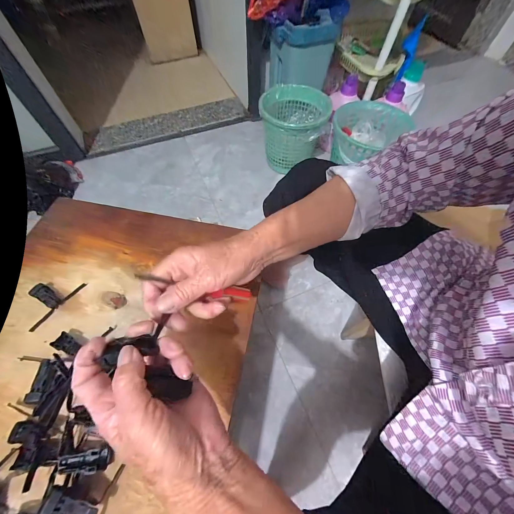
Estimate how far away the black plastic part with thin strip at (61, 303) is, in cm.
34.7
